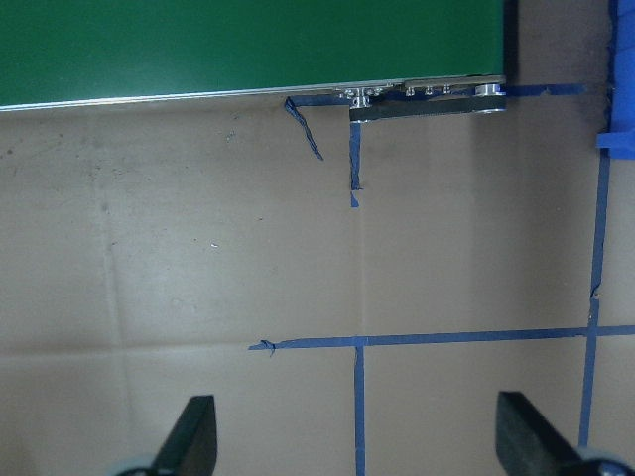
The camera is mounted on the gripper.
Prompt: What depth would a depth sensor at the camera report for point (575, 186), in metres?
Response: 0.445

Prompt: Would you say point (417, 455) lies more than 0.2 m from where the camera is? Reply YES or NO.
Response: YES

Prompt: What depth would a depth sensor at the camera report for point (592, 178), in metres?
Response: 0.444

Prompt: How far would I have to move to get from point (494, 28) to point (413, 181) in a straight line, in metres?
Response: 0.147

